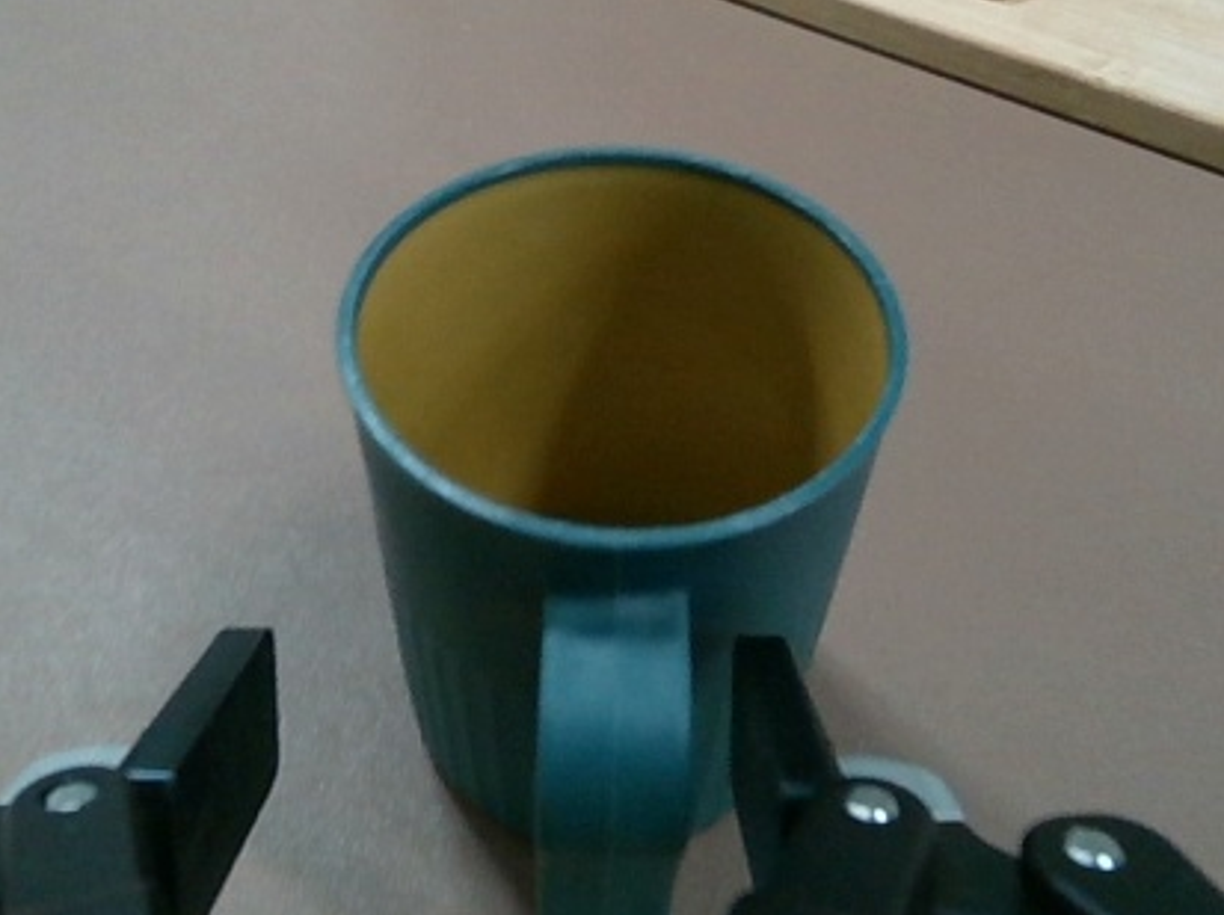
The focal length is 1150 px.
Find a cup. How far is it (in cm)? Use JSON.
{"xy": [620, 359], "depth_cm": 21.9}
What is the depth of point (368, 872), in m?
0.198
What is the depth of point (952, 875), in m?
0.109
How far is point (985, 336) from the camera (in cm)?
30.4
